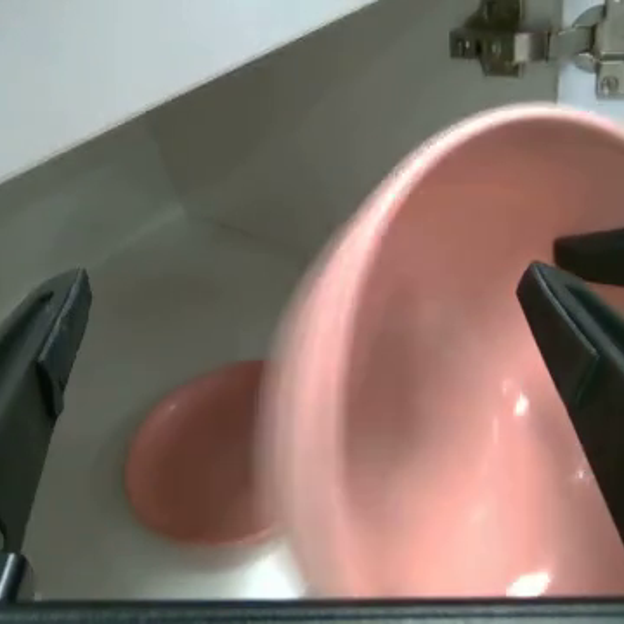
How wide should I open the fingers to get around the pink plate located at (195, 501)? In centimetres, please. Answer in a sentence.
In reality, the pink plate located at (195, 501) is 9.6 centimetres wide.
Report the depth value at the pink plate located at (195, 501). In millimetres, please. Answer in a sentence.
The pink plate located at (195, 501) has a depth from the camera of 408 millimetres.
